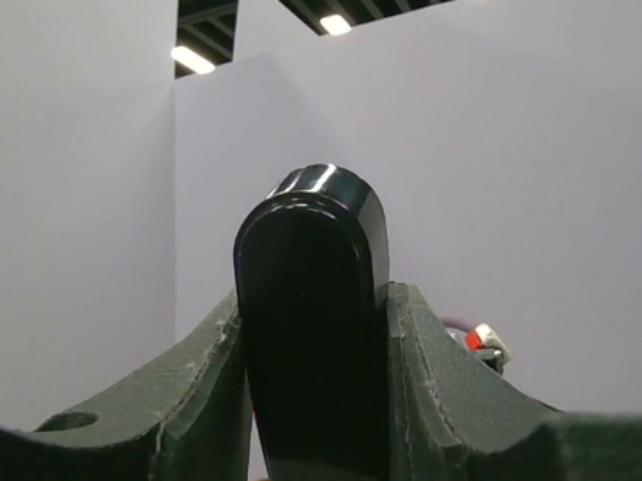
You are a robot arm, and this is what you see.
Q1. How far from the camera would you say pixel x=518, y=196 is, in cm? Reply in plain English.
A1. From the lens, pixel x=518, y=196 is about 78.2 cm away.

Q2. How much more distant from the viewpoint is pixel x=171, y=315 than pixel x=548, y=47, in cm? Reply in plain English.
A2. In this image, pixel x=171, y=315 is behind pixel x=548, y=47 by roughly 21.3 cm.

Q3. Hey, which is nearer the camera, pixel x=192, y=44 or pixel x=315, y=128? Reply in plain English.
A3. Of pixel x=192, y=44 and pixel x=315, y=128, the camera is closer to pixel x=315, y=128.

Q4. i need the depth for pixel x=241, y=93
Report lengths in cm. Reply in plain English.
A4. Measured from the camera, pixel x=241, y=93 is 97.8 cm away.

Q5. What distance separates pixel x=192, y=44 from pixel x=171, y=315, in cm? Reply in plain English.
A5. The distance from pixel x=192, y=44 to pixel x=171, y=315 is 320.6 cm.

